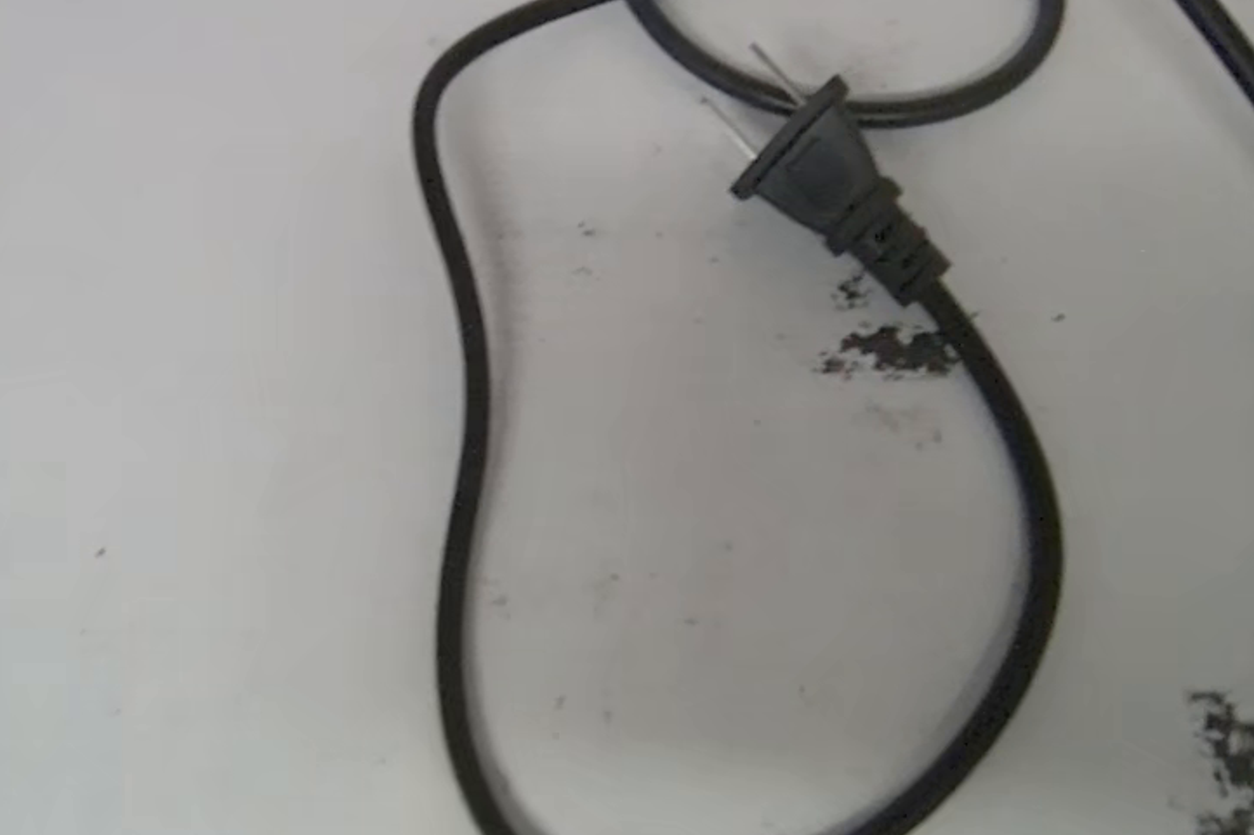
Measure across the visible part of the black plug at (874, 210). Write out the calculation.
True span ≈ 3.8 cm
Opposite edges: (778, 129), (944, 269)
Span in pixels = √((944 - 778)² + (269 - 129)²) = 217 px
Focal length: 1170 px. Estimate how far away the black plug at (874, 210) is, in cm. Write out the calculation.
Depth = focal length × true span / span in pixels = 1170 × 3.8 / 217 = 20.5 cm
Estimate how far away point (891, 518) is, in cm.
20.8
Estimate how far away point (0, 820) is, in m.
0.207
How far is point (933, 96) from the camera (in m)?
0.238
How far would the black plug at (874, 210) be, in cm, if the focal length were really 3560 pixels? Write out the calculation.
Depth = focal length × true span / span in pixels = 3560 × 3.8 / 217 = 62.3 cm
